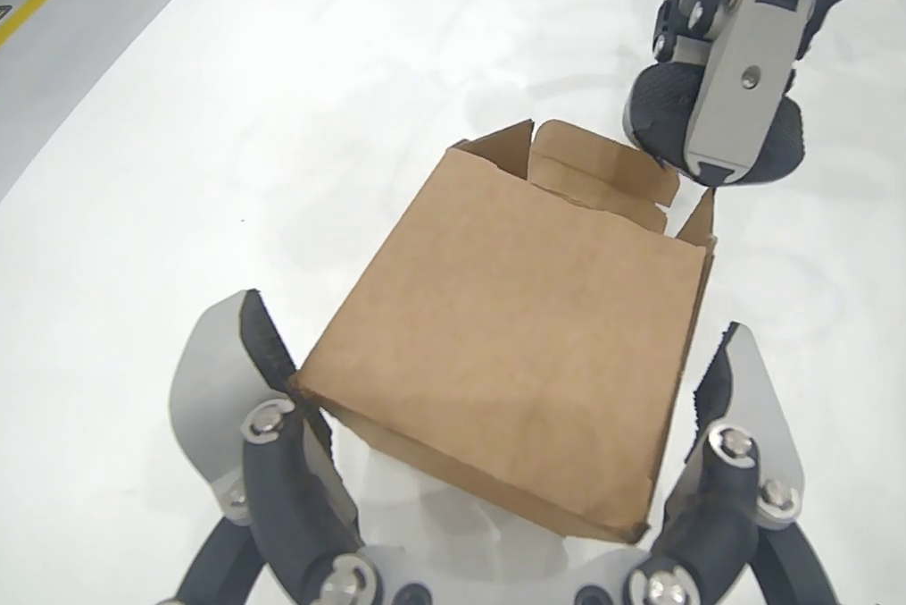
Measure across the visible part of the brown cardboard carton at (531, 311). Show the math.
True span: about 8.0 cm
Opposite edges: (384, 243), (679, 380)
Apparent span = sqrt((679 - 384)^2 + (380 - 243)^2) = 325 px
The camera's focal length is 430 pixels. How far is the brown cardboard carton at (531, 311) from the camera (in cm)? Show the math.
Distance from the camera = focal length * true span / apparent span = 430 * 8.0 / 325 = 10.6 cm
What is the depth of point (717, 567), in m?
0.063
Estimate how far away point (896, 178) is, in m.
0.259
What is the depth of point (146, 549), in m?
0.138
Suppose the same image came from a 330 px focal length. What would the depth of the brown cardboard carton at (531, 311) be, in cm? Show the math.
Distance from the camera = focal length * true span / apparent span = 330 * 8.0 / 325 = 8.1 cm
